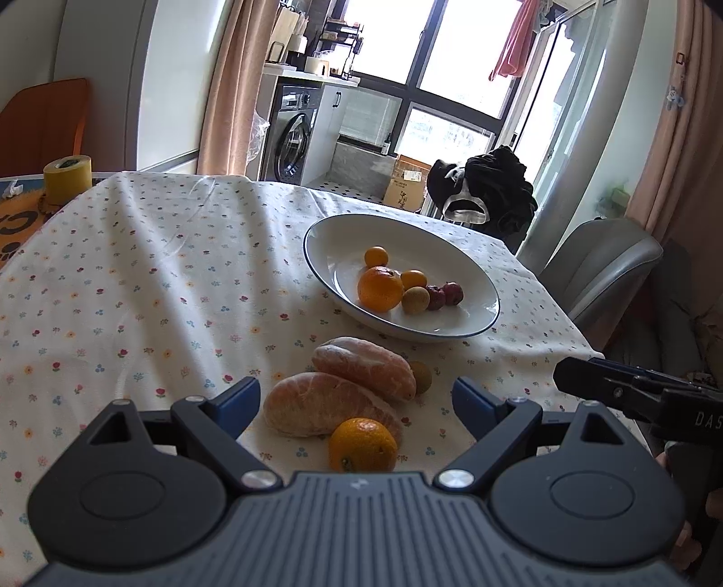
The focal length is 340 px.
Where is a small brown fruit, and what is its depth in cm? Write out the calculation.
Location: (421, 376)
Edges: (418, 361), (425, 392)
Size in the image = √((425 - 418)² + (392 - 361)²) = 32 px
True size ≈ 2.4 cm
Depth = focal length · true size / size in the image = 340 · 2.4 / 32 = 25.5 cm
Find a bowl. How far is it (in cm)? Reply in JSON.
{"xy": [470, 276], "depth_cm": 37.0}
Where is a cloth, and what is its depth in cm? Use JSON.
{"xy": [136, 289], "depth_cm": 24.2}
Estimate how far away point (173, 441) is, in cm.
8.0
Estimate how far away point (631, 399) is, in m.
0.118
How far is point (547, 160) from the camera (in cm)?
132.6
